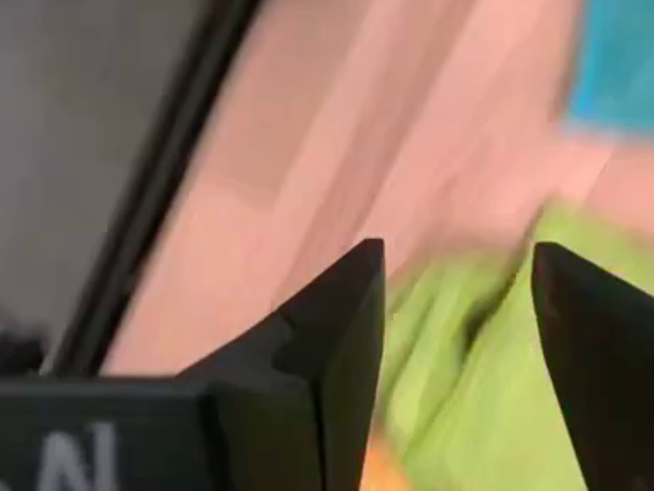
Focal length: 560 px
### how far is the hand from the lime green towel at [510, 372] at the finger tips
roughly 0.184 metres

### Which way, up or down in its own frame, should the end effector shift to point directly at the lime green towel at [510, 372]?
down

